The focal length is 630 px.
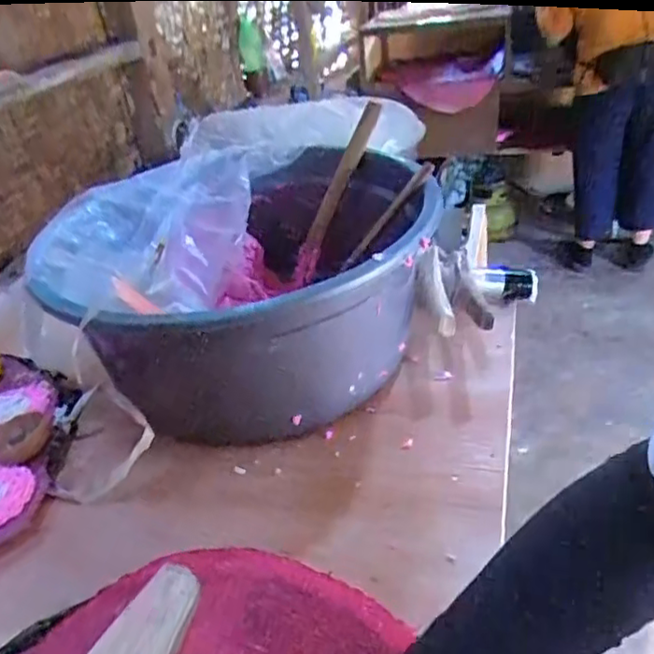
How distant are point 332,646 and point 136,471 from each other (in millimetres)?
253

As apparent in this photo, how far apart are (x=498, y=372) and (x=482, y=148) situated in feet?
6.48

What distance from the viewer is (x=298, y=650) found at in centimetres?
41.1

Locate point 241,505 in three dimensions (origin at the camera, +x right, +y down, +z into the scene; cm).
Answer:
(-7.5, 15.6, 54.8)

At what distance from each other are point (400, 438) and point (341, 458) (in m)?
0.06

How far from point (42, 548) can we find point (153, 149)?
4.116 feet

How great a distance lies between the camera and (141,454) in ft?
1.90

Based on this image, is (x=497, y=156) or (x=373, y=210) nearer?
(x=373, y=210)

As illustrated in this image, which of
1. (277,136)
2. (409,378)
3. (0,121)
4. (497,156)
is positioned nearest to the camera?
(409,378)

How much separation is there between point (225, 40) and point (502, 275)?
5.066ft

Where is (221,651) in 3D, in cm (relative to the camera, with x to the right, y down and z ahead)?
(-7.0, 21.5, 41.7)

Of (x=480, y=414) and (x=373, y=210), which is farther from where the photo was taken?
(x=373, y=210)

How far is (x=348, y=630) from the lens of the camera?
416mm

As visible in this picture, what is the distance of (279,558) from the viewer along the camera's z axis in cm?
46.8

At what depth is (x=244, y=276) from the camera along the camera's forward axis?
2.399 ft

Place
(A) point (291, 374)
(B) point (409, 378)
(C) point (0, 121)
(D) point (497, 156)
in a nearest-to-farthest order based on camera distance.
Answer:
(A) point (291, 374) → (B) point (409, 378) → (C) point (0, 121) → (D) point (497, 156)

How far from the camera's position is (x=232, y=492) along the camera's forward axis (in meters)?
0.56

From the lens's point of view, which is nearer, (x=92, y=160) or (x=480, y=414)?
(x=480, y=414)

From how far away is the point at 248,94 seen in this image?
2.12 meters

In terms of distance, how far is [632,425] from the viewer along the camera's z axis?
1778 millimetres

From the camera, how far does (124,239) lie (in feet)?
2.38

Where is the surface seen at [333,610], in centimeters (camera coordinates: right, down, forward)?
(0.4, 19.3, 42.8)

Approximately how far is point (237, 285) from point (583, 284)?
6.308ft
